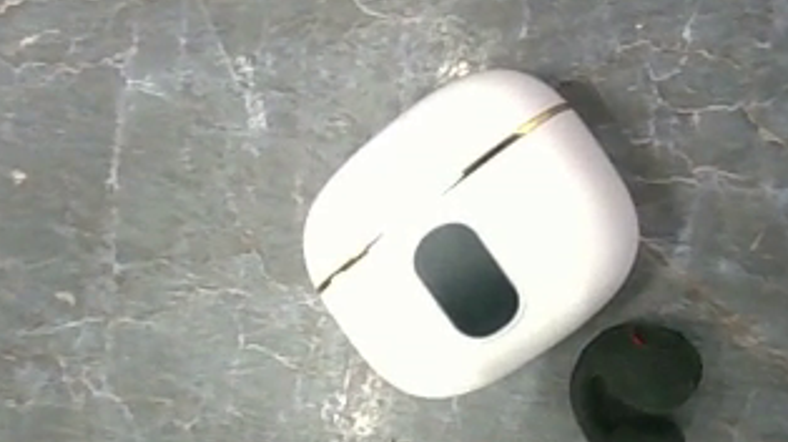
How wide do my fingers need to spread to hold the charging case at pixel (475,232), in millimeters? 52
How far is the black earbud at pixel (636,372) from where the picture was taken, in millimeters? 168
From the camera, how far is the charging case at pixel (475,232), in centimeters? 15.3
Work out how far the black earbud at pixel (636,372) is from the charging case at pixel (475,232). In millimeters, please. 38
